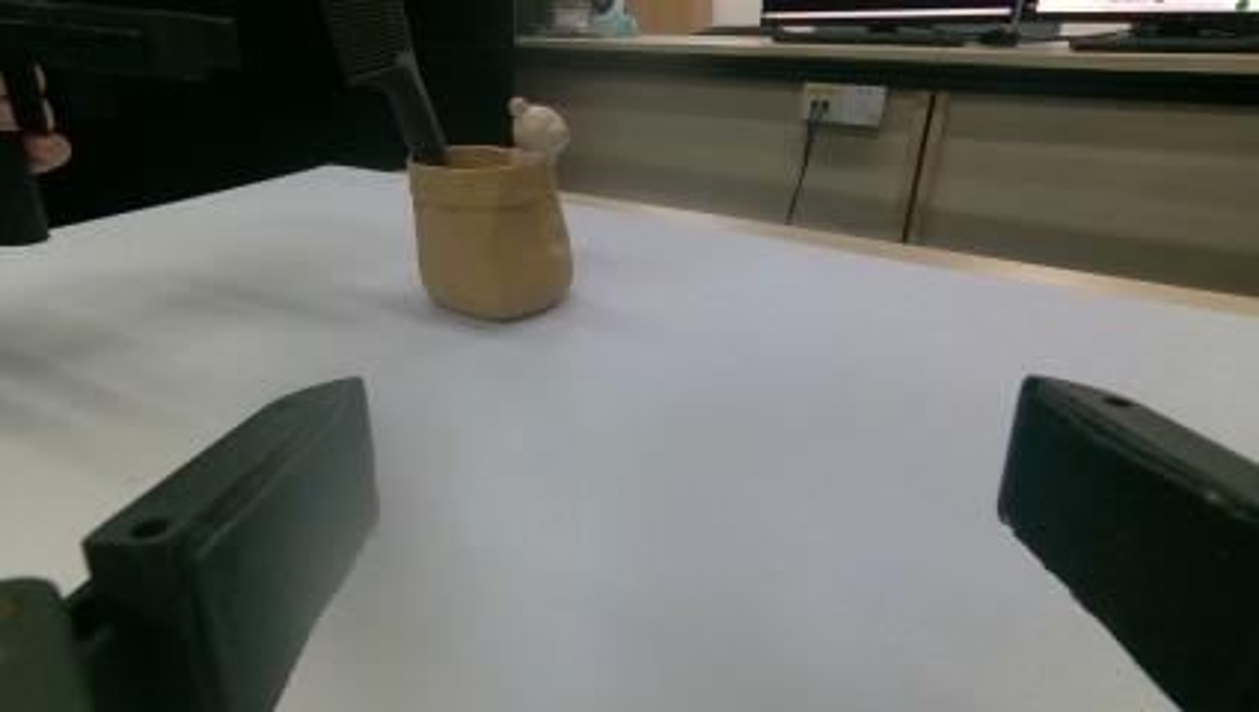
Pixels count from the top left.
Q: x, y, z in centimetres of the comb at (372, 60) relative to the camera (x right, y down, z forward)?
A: (-11.2, -12.9, 28.1)
